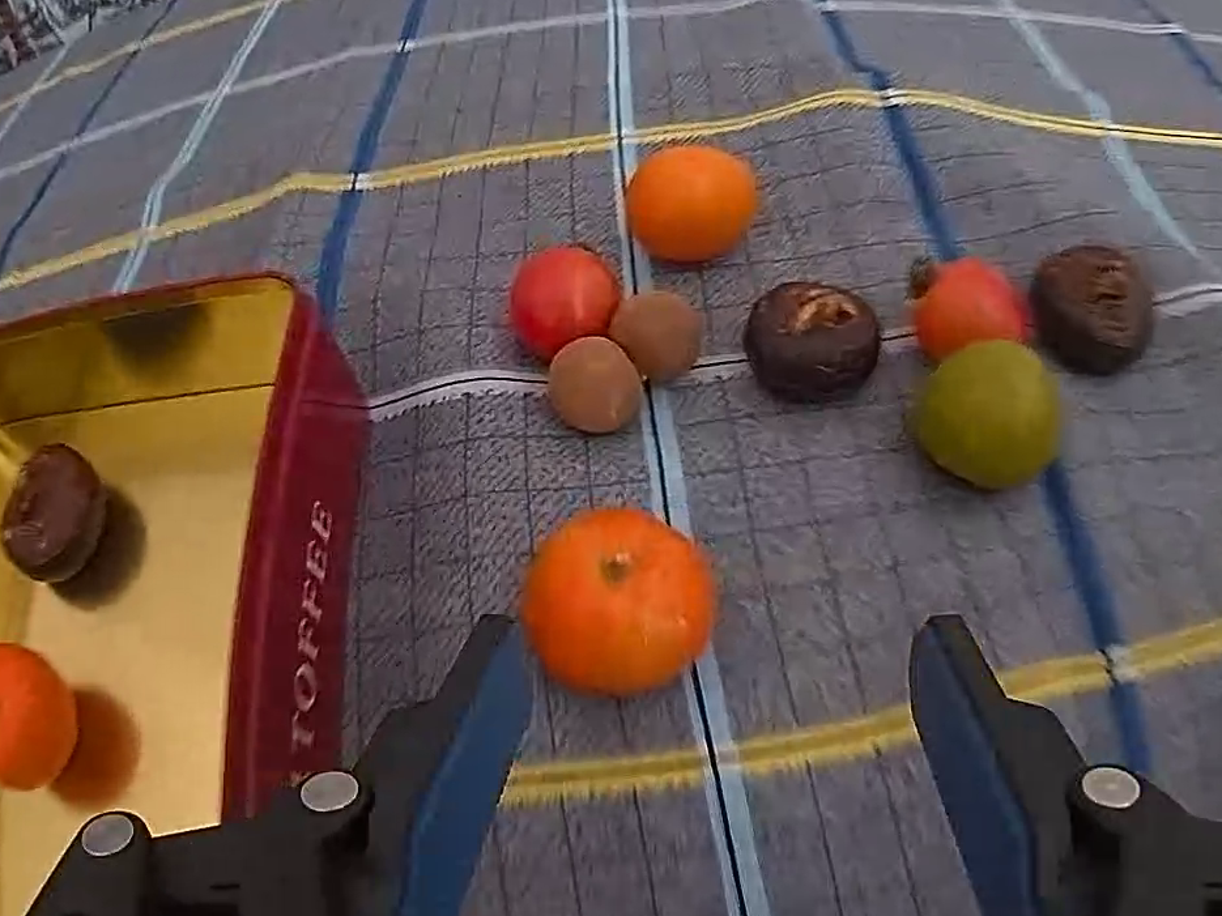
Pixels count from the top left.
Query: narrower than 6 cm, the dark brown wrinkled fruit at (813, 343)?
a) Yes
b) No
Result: a
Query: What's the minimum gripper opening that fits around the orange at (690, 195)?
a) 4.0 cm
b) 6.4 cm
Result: a
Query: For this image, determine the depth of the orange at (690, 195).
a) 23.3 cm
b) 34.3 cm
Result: a
